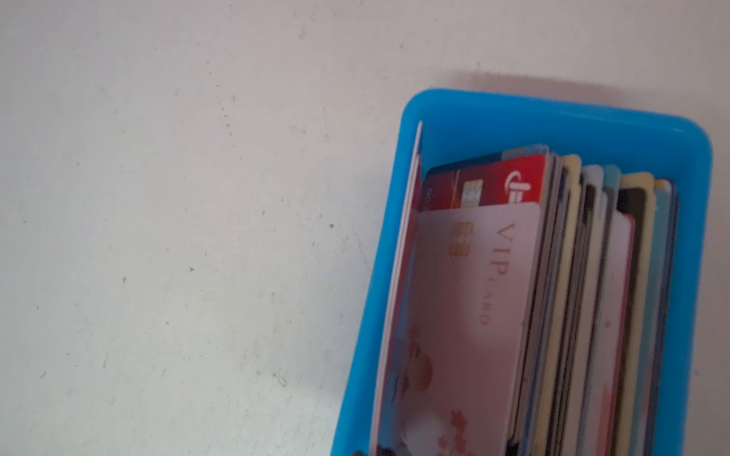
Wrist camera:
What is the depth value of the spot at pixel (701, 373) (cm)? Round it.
Roughly 14 centimetres from the viewpoint.
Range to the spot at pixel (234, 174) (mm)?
190 millimetres from the camera.
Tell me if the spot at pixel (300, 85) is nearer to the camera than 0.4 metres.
yes
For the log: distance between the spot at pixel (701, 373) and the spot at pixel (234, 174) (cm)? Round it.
Looks like 21 centimetres.
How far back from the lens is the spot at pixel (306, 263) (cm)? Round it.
Depth: 17 centimetres.
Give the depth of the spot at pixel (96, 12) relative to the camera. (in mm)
About 229 millimetres from the camera.
